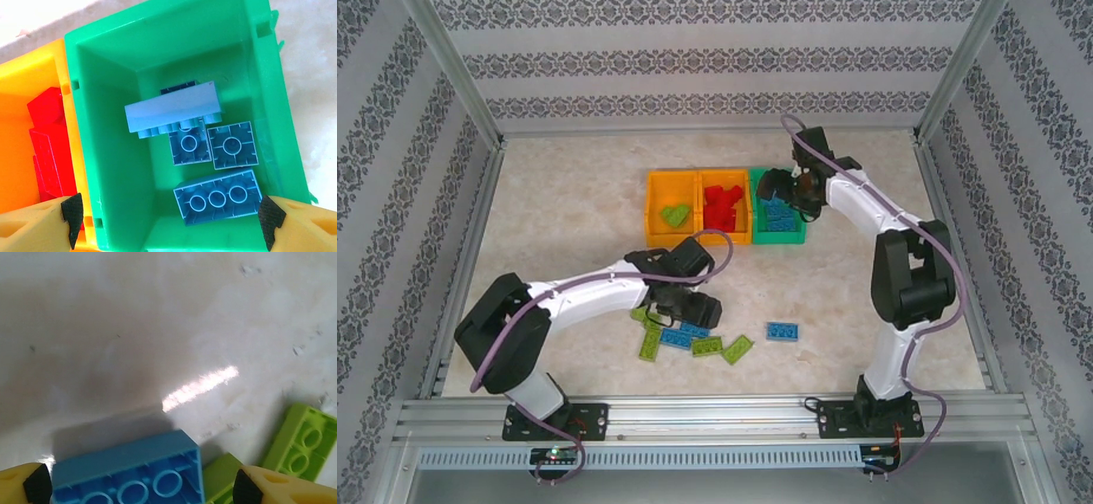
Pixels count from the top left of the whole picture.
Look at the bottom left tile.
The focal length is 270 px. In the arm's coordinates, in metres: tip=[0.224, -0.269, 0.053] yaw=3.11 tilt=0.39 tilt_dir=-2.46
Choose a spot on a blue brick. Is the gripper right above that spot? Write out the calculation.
Blue brick: pixel (130, 483)
Where the gripper would land: (117, 433)
Offset right in the image ≈ 0.001 m
Offset up in the image ≈ -0.014 m
Image right, in the arm's axes = (cos(yaw), sin(yaw)) = (cos(3.11), sin(3.11)) = (-1.000, 0.032)
Image up, in the arm's axes = (-sin(yaw), cos(yaw)) = (-0.032, -1.000)
Move = offset right × image right + offset up × image up = 0.001 × (-1.000, 0.032) + (-0.014) × (-0.032, -1.000) = (-0.001, 0.014) m
Target = tip + move = (0.224, -0.269) + (-0.001, 0.014) = (0.223, -0.255) m
Length of the move = √((-0.001)² + 0.014²) = 0.014 m
Lined up (within 0.02 m)? 0.014 < 0.02, so yes
